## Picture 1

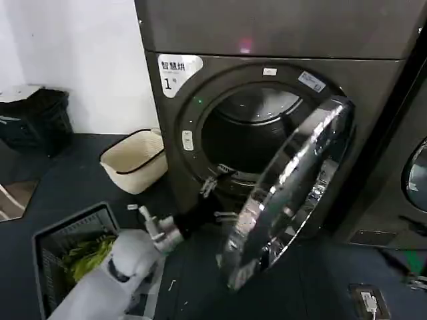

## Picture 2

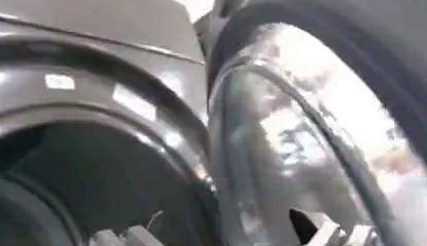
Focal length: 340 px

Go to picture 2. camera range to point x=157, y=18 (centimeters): 64
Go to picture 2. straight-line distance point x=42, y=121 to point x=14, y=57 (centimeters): 8
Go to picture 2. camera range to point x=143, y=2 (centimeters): 63
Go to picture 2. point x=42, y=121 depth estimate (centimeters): 37
